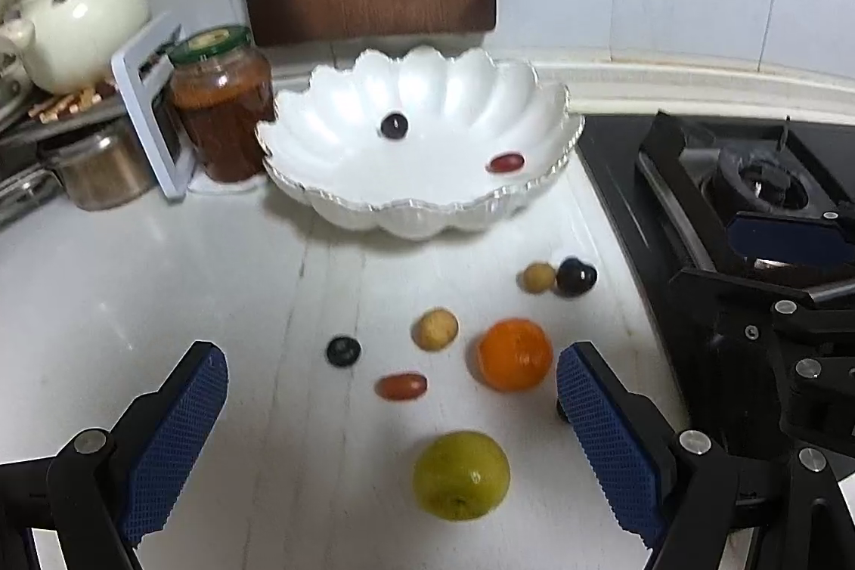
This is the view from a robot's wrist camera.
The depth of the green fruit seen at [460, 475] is 191 millimeters.
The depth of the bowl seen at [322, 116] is 470 millimeters.
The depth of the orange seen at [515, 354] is 251 millimeters.
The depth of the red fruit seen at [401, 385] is 264 millimeters.
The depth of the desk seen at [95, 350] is 312 millimeters.
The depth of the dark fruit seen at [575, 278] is 302 millimeters.
